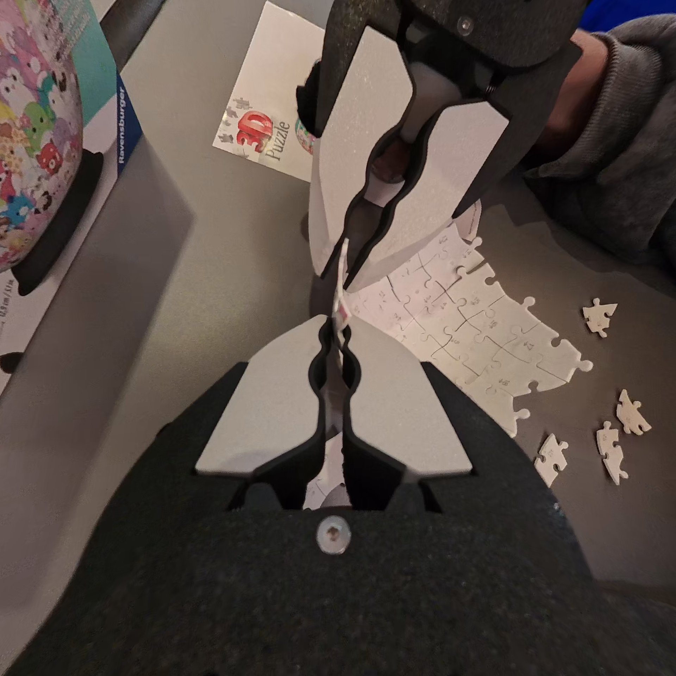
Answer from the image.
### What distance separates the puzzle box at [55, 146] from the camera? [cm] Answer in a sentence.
Measured from the camera, the puzzle box at [55, 146] is 12.3 cm away.

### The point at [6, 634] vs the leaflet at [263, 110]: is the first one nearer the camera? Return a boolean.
true

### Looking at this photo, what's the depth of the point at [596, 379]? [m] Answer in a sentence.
The point at [596, 379] lies at roughly 0.246 m from the camera.

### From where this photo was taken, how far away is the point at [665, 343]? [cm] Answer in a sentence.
The point at [665, 343] lies at roughly 28.2 cm from the camera.

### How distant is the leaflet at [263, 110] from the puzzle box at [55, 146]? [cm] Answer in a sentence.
The real-world distance between the puzzle box at [55, 146] and the leaflet at [263, 110] is approximately 13.6 cm.

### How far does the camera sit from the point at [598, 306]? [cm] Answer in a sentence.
In camera coordinates, the point at [598, 306] has a depth of 26.2 cm.

